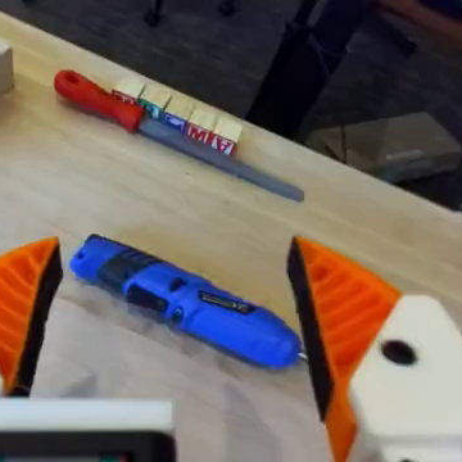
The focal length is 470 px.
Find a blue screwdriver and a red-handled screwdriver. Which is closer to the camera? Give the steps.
Blue screwdriver: at (186, 304), depth: about 38.1 cm
Red-handled screwdriver: at (103, 100), depth: about 51.5 cm
Comparison: 38.1 < 51.5
Closer: blue screwdriver
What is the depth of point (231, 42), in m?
2.248
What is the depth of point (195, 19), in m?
2.283
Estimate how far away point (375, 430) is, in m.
0.115
